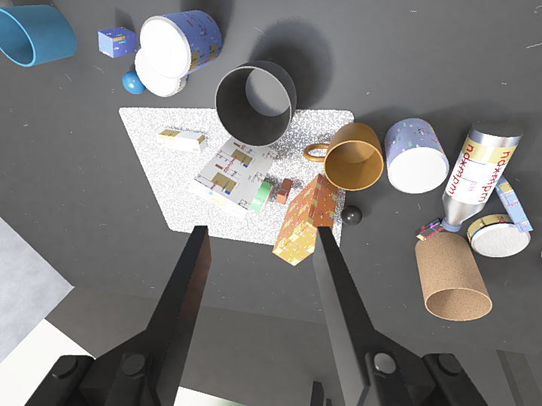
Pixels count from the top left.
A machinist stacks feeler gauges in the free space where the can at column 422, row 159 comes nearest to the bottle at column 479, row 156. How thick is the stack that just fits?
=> About 3.6 centimetres.
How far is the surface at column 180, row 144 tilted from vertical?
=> About 90°.
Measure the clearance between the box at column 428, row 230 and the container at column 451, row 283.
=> About 0.6 centimetres.
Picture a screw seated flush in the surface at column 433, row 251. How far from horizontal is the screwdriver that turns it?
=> About 0°.
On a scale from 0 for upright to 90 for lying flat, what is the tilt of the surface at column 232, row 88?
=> About 10°.
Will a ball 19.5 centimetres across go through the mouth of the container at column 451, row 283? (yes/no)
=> No.
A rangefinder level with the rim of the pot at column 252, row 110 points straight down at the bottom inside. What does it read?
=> About 8.9 centimetres.
